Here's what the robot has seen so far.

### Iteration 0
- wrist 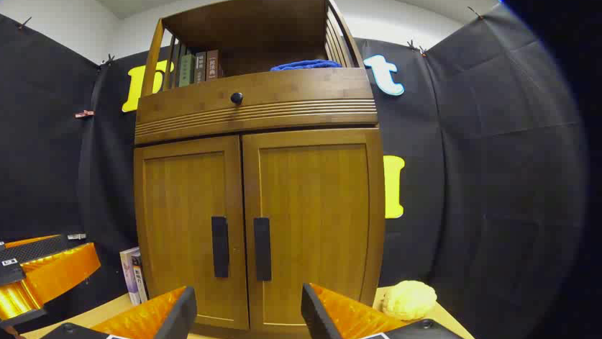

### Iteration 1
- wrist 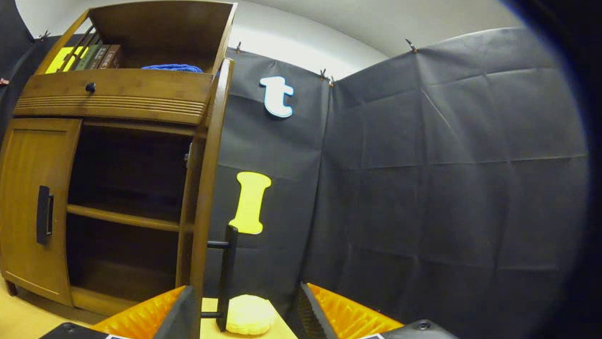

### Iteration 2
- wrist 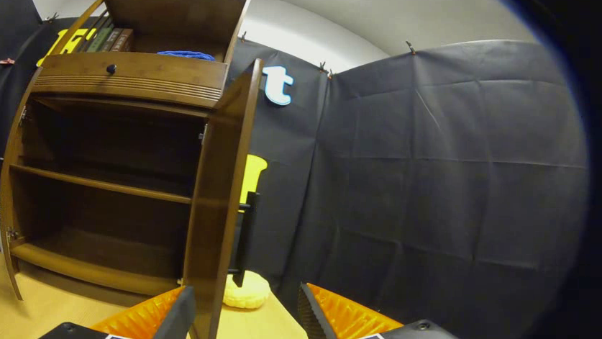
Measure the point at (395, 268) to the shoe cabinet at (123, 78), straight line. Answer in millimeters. Roughly 1056 mm.
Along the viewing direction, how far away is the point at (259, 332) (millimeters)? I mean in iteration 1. Around 501 mm.
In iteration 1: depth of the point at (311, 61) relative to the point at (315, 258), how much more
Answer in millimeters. Approximately 331 mm.
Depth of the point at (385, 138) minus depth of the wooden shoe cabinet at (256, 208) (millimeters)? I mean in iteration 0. I'd say 618 mm.
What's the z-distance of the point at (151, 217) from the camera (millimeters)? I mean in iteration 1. 401 mm from the camera.
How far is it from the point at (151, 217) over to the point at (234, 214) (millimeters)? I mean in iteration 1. I'd say 620 mm.
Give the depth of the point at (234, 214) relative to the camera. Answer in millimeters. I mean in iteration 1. About 1009 mm from the camera.
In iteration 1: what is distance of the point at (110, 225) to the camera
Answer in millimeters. 536 mm, roughly.
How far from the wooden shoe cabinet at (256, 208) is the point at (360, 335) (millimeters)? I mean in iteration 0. Around 365 mm, point to point.
